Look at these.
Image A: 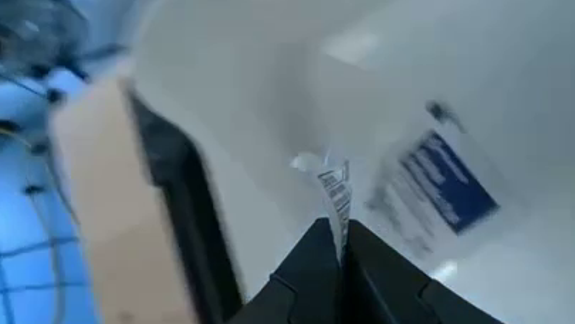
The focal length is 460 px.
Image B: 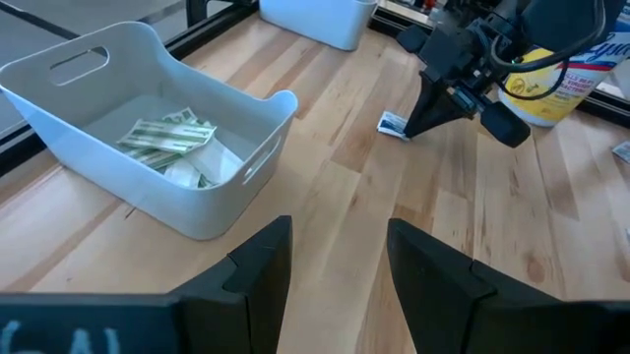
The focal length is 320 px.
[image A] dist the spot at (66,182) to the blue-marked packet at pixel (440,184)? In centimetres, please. 25.0cm
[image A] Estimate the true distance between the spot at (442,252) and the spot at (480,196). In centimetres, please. 2.6cm
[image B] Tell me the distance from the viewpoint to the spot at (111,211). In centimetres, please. 26.4cm
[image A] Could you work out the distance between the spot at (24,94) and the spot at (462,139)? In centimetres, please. 176.7cm
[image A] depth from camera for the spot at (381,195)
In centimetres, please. 18.9cm
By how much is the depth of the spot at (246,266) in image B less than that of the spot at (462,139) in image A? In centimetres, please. 10.0cm
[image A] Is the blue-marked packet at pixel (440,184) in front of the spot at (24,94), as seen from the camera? Yes
